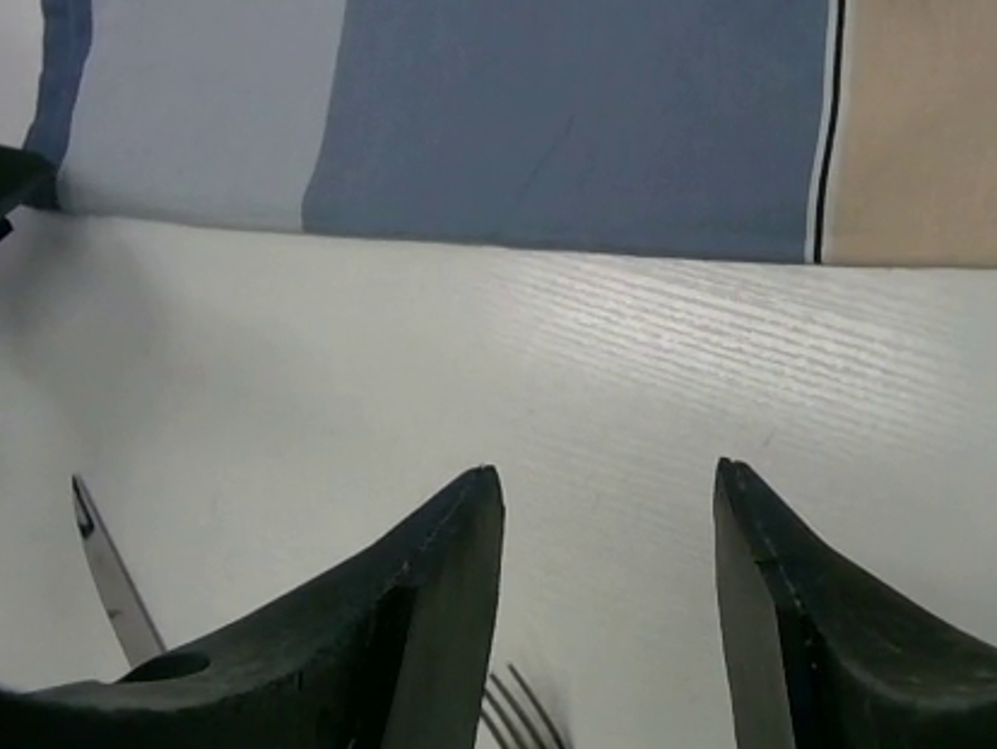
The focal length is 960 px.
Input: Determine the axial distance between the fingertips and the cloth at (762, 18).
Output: roughly 20.3cm
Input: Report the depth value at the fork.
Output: roughly 31.9cm
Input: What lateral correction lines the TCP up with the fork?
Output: left by 3.3cm
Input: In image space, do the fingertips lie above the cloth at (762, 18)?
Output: no
